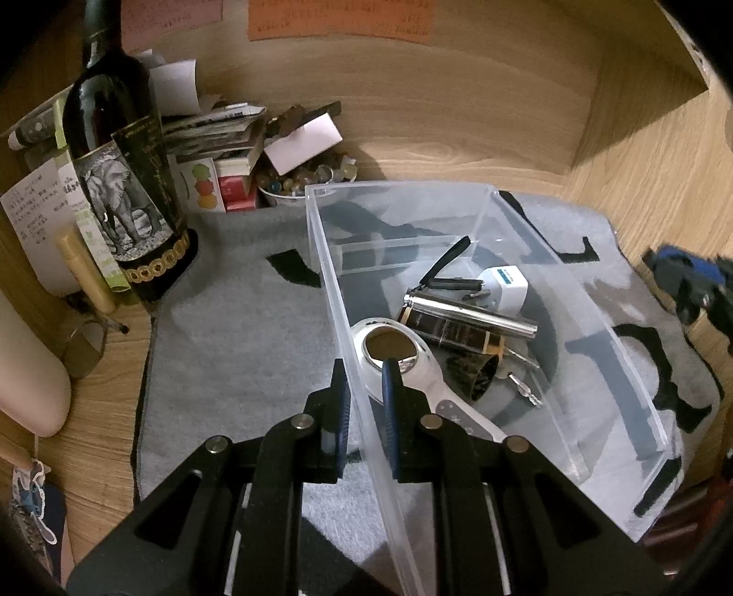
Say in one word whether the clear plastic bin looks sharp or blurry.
Sharp
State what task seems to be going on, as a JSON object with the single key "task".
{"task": "picking up or placing small items in a clear plastic bin"}
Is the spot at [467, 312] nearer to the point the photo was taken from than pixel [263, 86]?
yes
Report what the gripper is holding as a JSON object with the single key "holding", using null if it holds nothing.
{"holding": null}
